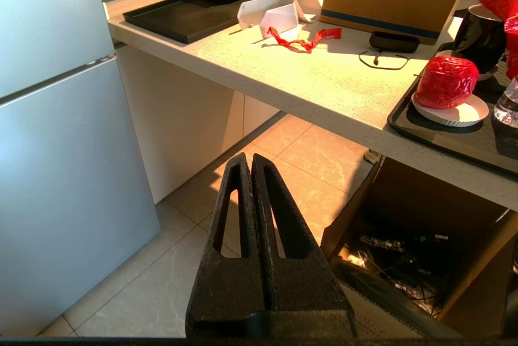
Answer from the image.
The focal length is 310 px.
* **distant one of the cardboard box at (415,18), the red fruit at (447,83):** The cardboard box.
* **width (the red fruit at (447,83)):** 7.2 cm.
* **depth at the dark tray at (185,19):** 77.3 cm.
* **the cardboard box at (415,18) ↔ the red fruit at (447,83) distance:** 30.5 cm.
